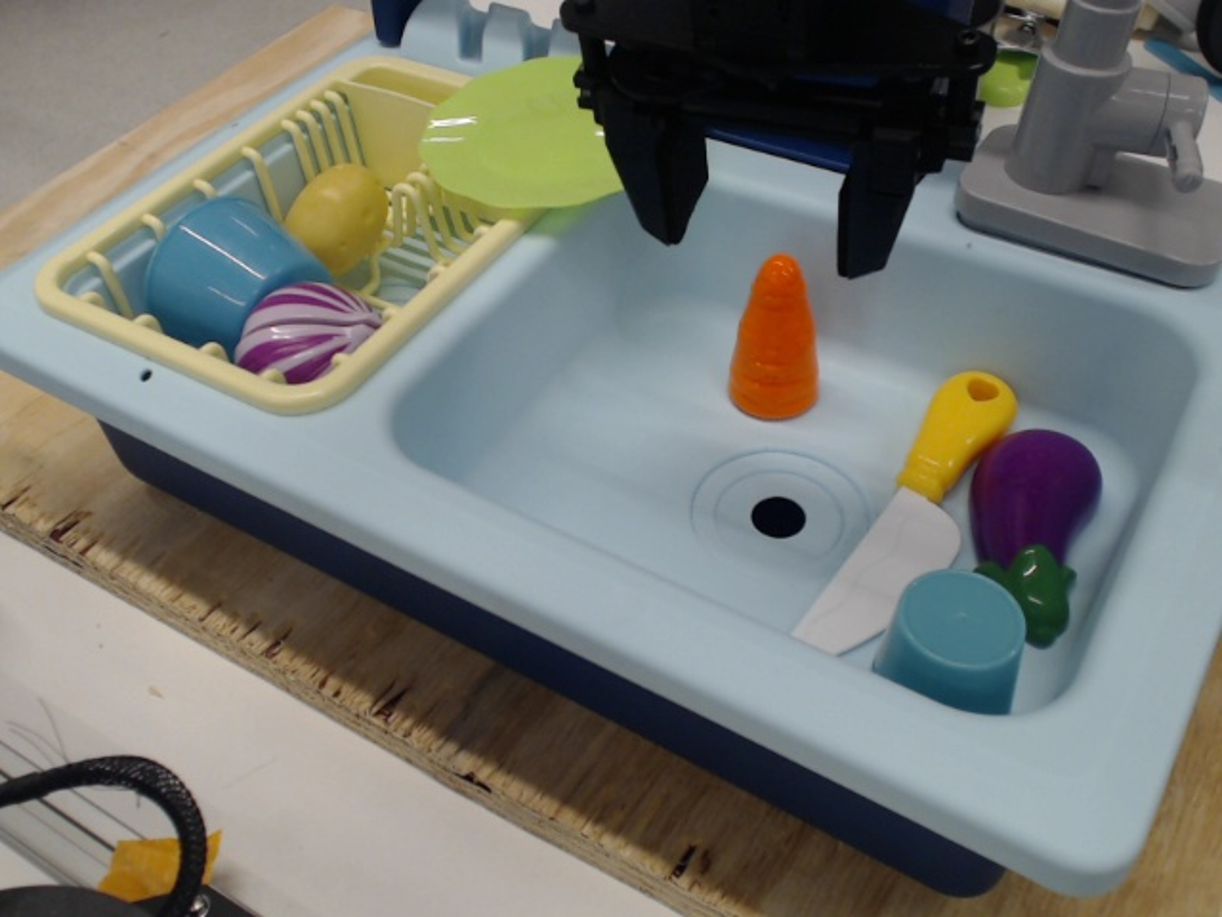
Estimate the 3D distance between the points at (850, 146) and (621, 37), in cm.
5.9
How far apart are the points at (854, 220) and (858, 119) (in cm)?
2.6
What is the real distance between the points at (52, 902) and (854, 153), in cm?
25.1
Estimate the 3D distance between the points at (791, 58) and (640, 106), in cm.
4.4
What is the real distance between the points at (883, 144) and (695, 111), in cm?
5.0
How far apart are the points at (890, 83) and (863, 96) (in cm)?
1.0
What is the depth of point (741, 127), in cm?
28.6
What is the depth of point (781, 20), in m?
0.25
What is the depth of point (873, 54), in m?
0.25
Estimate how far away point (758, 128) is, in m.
0.28
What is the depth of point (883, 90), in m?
0.26
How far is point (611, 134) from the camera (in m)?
0.29
